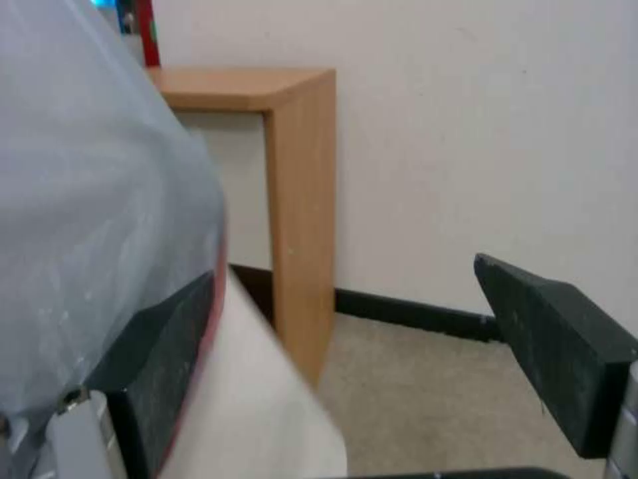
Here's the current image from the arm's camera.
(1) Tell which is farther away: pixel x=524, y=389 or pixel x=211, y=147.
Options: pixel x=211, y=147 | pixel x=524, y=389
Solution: pixel x=524, y=389
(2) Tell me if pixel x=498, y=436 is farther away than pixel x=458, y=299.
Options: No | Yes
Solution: No
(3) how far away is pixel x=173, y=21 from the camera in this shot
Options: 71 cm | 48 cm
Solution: 71 cm
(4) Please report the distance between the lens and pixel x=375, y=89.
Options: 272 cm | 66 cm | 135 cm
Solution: 66 cm
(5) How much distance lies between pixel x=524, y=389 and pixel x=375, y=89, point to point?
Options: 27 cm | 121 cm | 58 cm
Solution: 58 cm
